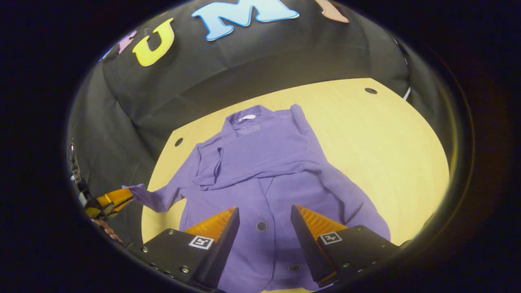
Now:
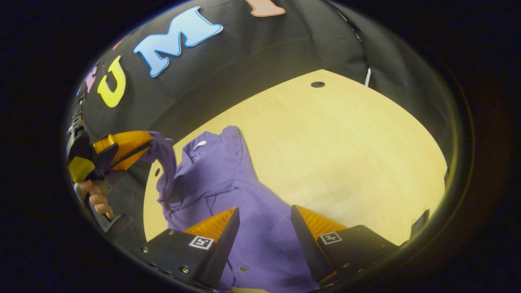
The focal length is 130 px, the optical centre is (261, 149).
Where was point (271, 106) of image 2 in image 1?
[331, 97]
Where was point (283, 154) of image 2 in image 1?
[351, 143]
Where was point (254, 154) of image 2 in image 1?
[321, 138]
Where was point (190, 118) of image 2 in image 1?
[235, 91]
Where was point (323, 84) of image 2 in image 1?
[375, 91]
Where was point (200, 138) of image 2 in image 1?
[247, 112]
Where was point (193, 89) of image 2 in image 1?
[250, 62]
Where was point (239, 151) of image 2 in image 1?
[307, 132]
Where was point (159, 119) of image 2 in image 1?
[198, 86]
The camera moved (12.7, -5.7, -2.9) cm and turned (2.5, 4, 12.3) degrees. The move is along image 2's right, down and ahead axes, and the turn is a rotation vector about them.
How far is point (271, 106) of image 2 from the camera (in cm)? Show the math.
Match in image 1: (331, 97)
Lens distortion: too large to triangulate
Depth by eye ≈ 40.8 cm
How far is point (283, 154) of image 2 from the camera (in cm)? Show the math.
Match in image 1: (351, 143)
Lens distortion: too large to triangulate
Depth by eye ≈ 28.2 cm
